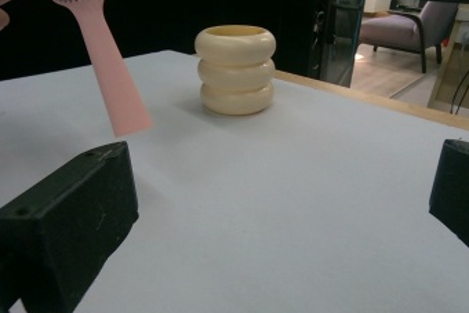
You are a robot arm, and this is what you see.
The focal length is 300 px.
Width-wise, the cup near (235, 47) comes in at 9.7 cm.
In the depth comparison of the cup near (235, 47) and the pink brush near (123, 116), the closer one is the pink brush.
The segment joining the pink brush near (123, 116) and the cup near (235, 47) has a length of 16.7 cm.
